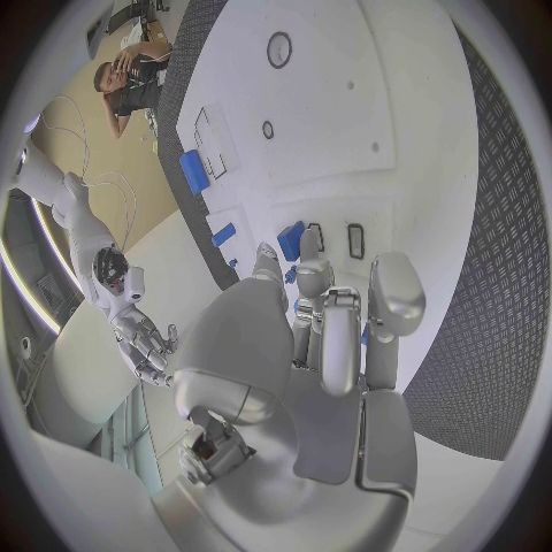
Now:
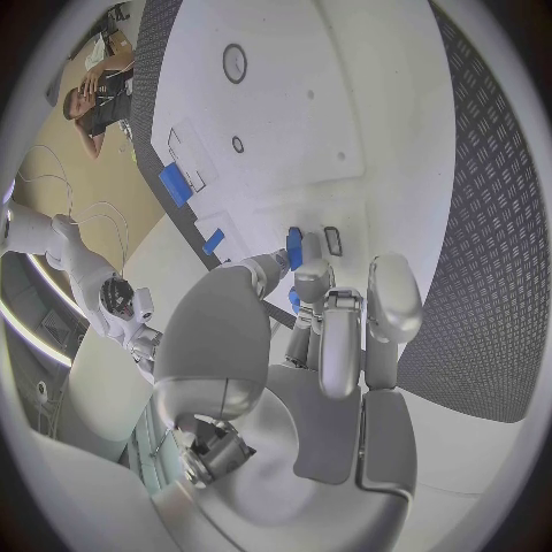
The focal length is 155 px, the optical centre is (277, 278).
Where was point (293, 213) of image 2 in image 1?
[316, 208]
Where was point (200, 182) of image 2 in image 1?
[221, 167]
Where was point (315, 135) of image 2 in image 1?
[350, 124]
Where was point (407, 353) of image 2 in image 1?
[415, 382]
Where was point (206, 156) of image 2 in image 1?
[231, 143]
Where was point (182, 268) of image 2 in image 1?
[185, 267]
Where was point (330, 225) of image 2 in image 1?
[355, 222]
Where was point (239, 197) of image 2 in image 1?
[259, 189]
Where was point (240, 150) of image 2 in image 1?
[270, 135]
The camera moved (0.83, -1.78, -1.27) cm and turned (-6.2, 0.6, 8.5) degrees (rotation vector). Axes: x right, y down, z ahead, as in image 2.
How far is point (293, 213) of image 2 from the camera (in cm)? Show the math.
Same point in image 1: (316, 208)
Lens distortion: too large to triangulate
Estimated depth ≈ 12.4 cm
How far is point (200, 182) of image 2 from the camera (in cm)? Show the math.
Same point in image 1: (221, 167)
Lens distortion: too large to triangulate
Estimated depth ≈ 15.5 cm
